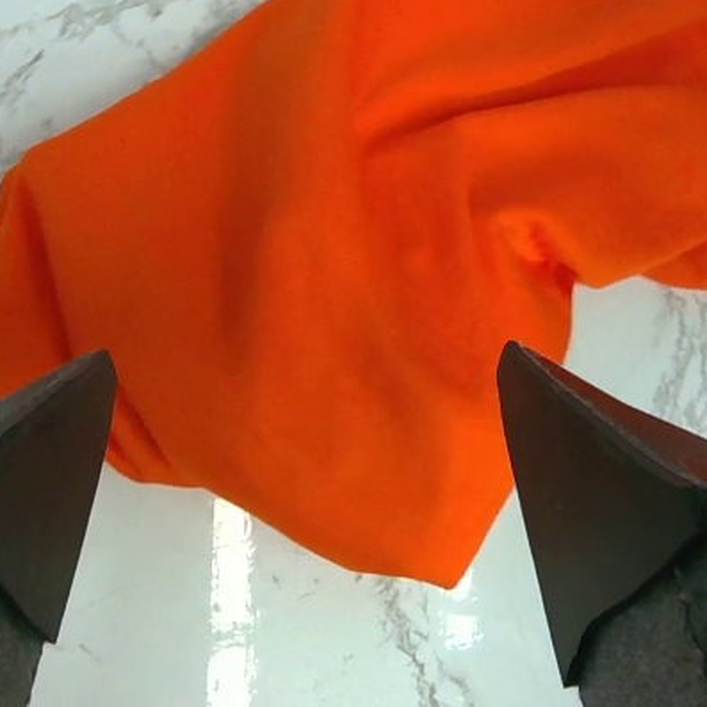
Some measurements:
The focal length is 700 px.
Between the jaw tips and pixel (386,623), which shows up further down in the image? pixel (386,623)
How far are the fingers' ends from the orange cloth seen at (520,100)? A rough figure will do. 215 millimetres
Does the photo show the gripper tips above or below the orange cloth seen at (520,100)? below
